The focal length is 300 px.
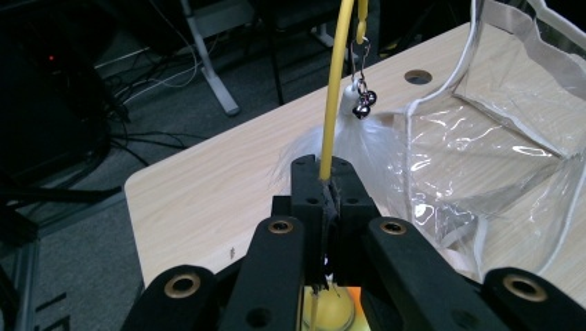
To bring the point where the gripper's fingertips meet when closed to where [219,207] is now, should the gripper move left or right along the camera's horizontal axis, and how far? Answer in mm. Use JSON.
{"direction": "left", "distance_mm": 116}

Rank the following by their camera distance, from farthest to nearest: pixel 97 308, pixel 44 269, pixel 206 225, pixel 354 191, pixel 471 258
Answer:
1. pixel 44 269
2. pixel 97 308
3. pixel 206 225
4. pixel 471 258
5. pixel 354 191

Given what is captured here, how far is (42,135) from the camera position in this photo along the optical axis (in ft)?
4.109

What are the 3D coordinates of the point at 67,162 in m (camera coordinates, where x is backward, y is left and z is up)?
(-1.389, 1.056, 0.018)

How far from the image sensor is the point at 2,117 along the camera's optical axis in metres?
1.130

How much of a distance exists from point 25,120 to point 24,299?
67.4cm

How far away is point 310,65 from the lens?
1748mm

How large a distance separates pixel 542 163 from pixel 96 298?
1269 mm

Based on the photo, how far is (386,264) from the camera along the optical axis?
0.207ft

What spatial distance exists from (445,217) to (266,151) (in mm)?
277

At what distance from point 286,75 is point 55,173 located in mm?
1262

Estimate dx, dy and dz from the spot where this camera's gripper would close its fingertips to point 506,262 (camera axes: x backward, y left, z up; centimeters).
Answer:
(-22.1, -23.0, -10.2)

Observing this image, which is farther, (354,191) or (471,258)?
(471,258)

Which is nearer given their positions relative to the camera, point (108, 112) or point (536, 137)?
point (536, 137)

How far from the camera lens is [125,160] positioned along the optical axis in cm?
144.7

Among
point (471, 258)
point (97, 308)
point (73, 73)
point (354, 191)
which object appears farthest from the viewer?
point (73, 73)

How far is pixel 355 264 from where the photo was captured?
0.084 m

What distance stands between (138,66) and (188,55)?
13.45 inches

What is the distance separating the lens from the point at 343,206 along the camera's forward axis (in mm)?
81

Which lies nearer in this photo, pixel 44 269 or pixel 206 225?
pixel 206 225

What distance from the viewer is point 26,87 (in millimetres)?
1114

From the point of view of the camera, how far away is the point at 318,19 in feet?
4.241

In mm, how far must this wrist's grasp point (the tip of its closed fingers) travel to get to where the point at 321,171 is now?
14

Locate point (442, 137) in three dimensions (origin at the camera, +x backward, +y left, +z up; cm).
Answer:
(-46.1, -23.1, 4.4)

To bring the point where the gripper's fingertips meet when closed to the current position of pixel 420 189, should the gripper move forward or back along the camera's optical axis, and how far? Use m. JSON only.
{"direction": "forward", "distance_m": 0.291}

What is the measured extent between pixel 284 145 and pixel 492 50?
0.369 metres

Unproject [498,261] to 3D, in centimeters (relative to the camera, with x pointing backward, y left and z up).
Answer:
(-33.7, -23.2, -10.9)
